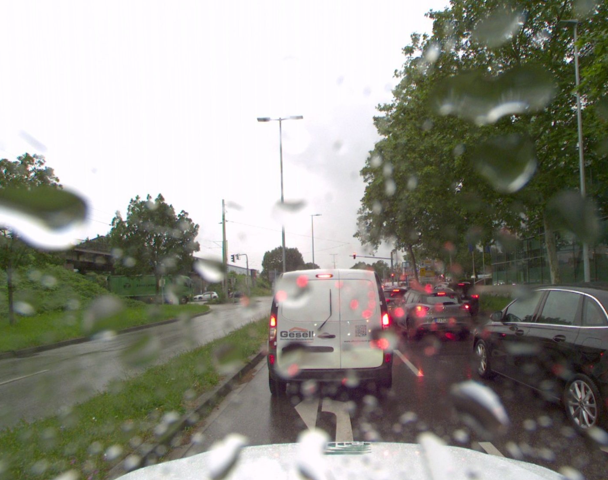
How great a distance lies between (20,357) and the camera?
1274 centimetres

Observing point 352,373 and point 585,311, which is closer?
point 585,311

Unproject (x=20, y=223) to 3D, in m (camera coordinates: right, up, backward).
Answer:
(-12.63, 0.62, -19.88)

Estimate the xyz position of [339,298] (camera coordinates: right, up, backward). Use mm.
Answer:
(494, -776, -5542)

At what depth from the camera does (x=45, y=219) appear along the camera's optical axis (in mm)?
18123

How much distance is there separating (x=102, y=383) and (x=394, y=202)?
27.2 metres

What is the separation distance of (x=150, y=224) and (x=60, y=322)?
48.7ft

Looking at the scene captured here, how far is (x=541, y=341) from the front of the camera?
4.58 meters

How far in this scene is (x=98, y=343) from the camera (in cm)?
1764

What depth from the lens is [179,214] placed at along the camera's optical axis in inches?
1338

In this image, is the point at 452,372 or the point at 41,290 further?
the point at 41,290

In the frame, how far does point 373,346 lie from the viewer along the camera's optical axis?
5.42 m

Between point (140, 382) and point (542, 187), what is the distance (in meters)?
17.9

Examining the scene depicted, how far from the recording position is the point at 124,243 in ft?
111

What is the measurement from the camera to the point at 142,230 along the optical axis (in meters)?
31.9

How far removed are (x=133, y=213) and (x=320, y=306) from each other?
1179 inches

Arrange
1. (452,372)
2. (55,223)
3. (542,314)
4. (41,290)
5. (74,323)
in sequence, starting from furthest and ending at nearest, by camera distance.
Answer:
(41,290) → (74,323) → (55,223) → (452,372) → (542,314)

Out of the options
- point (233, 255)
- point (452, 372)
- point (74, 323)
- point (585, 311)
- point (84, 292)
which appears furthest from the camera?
point (233, 255)

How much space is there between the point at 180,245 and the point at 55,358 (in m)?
18.3

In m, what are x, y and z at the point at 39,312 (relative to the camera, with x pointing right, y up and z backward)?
(-14.40, -4.03, -23.79)

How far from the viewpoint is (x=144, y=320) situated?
74.3 feet

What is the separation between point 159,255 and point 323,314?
113ft
